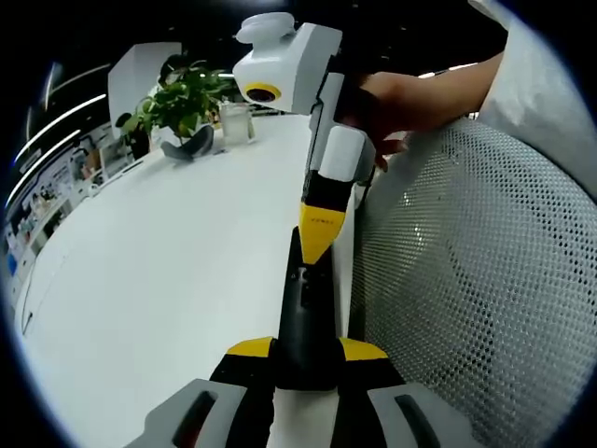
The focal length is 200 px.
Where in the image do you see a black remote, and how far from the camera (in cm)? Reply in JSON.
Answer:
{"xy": [306, 313], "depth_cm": 12.1}

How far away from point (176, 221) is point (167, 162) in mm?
451

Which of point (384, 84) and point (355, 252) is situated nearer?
point (384, 84)

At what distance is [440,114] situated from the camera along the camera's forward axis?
107 millimetres

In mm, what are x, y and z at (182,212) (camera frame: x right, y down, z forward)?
(-198, -43, 261)

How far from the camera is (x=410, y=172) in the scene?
0.155m

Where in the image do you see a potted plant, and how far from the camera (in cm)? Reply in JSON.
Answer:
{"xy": [182, 103], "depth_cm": 38.6}

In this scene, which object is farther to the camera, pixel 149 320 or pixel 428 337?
pixel 149 320

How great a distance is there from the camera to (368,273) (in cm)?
17.3

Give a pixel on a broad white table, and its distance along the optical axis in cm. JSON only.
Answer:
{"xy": [159, 280], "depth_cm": 16.4}

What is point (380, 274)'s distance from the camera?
6.26 inches

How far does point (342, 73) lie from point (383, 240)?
14.0 centimetres

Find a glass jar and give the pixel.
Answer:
(236, 121)

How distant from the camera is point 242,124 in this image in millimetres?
491

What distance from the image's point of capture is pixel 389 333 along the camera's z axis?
4.85 inches

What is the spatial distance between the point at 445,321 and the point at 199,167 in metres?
0.533

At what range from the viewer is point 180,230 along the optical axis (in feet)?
0.746

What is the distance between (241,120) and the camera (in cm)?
48.2

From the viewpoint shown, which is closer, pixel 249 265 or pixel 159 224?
pixel 249 265

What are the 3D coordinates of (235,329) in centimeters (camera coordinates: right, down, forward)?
(-5.7, 7.0, 13.4)

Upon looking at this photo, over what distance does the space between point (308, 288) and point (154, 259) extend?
7.72 inches
